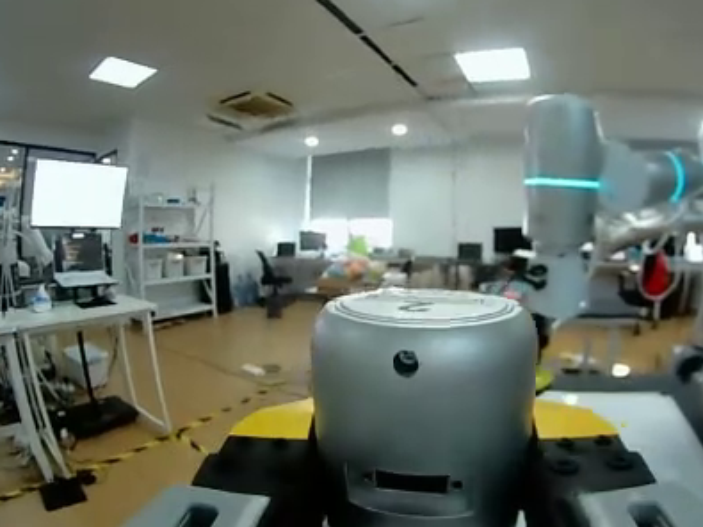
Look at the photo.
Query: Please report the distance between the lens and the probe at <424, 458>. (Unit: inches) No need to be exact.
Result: 3 in
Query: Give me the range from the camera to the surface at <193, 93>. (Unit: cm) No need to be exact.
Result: 355 cm
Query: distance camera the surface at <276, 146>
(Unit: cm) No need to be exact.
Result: 545 cm
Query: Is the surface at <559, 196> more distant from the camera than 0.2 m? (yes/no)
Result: yes
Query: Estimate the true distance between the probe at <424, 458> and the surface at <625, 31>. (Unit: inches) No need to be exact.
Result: 126 in
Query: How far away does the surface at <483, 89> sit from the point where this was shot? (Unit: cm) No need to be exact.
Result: 351 cm
